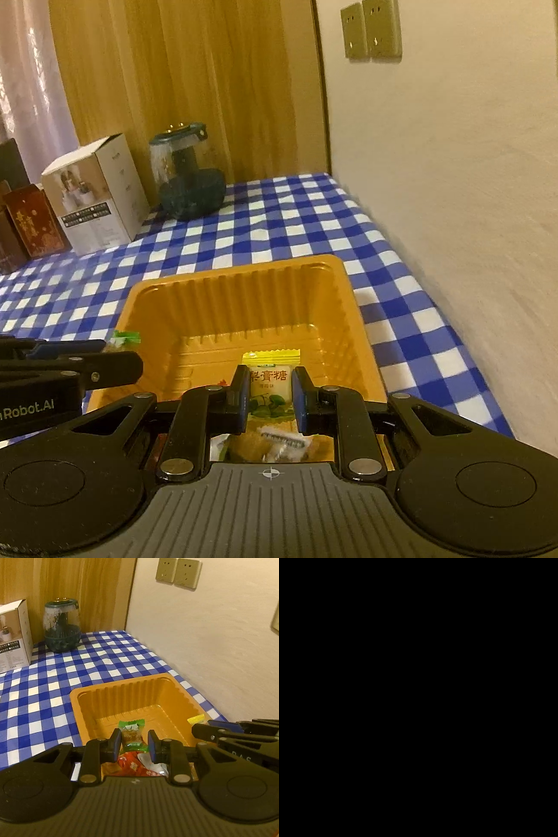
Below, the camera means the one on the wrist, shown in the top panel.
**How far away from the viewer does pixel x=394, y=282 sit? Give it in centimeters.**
35.9 cm

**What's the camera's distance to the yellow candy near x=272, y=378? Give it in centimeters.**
13.6 cm

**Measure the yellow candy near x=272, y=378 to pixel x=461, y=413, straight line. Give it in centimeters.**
19.2 cm

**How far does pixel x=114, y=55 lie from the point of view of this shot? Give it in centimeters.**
44.2 cm

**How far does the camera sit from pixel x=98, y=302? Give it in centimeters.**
41.3 cm

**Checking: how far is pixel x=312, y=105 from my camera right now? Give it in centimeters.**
57.8 cm

